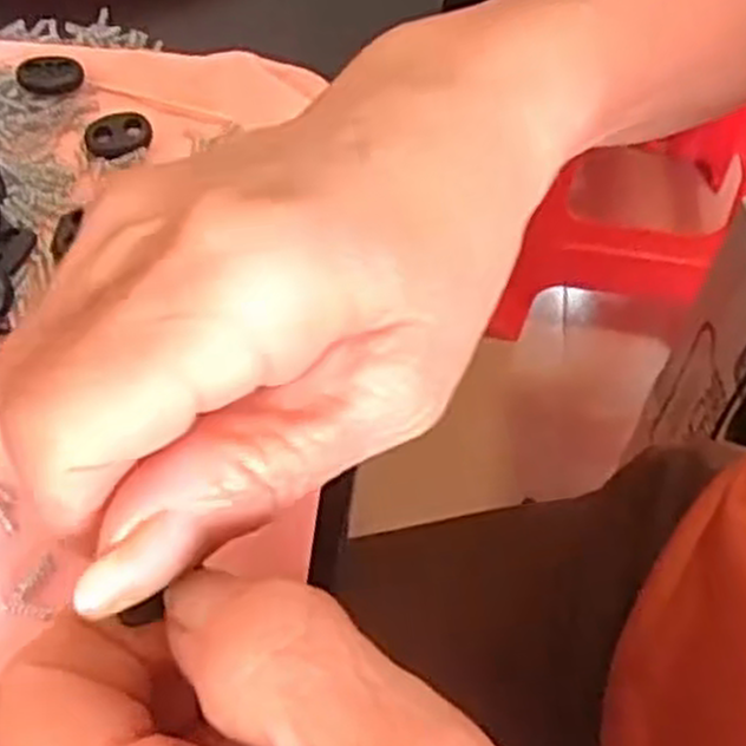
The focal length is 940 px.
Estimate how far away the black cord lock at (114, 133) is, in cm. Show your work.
Edges: (85, 145), (150, 124)
Actual span ≈ 2.3 cm
Span in the image = √((150 − 85)² + (145 − 124)²) = 68 px
Distance = focal length × actual span ÷ span in the image = 940 × 2.3 ÷ 68 = 31.8 cm
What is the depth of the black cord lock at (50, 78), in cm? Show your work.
Edges: (15, 75), (84, 75)
Actual span ≈ 2.4 cm
Span in the image = 84 − 15 = 69 px
Distance = focal length × actual span ÷ span in the image = 940 × 2.4 ÷ 69 = 32.7 cm
